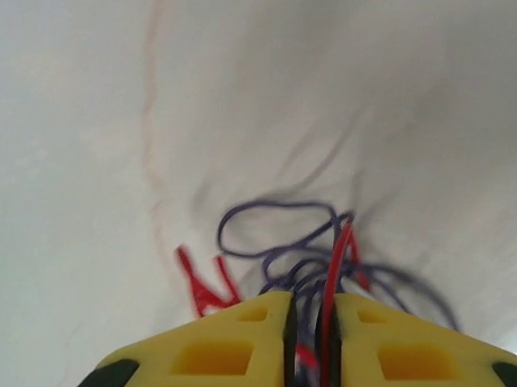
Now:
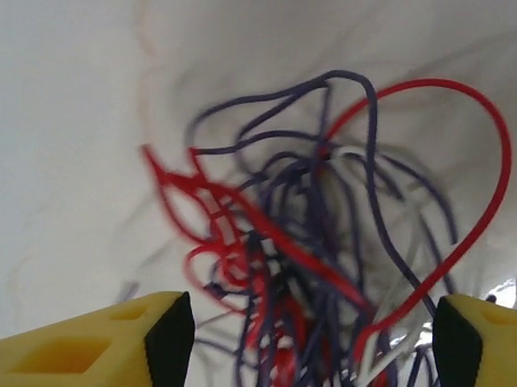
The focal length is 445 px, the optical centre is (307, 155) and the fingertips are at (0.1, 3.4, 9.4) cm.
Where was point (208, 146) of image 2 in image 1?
[232, 247]
